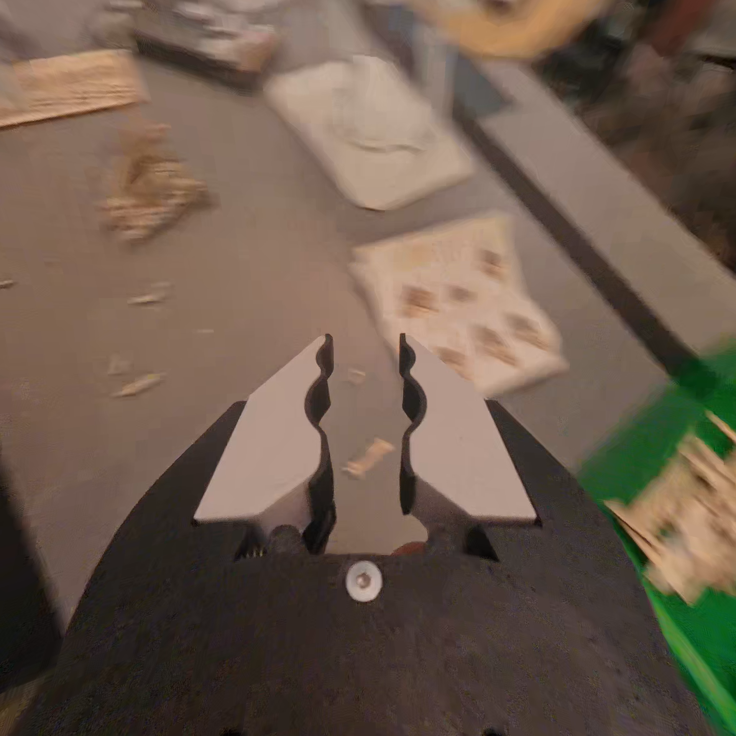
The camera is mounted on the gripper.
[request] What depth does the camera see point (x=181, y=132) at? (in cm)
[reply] 35 centimeters, roughly.
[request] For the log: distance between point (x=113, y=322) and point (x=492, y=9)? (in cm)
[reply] Best guess: 37 centimeters.
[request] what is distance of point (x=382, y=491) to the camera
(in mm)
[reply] 266 millimeters, roughly.
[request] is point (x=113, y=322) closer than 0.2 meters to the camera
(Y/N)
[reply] N
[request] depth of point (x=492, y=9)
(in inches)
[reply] About 8 inches from the camera.
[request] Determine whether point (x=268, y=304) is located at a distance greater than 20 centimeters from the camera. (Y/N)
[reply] Y
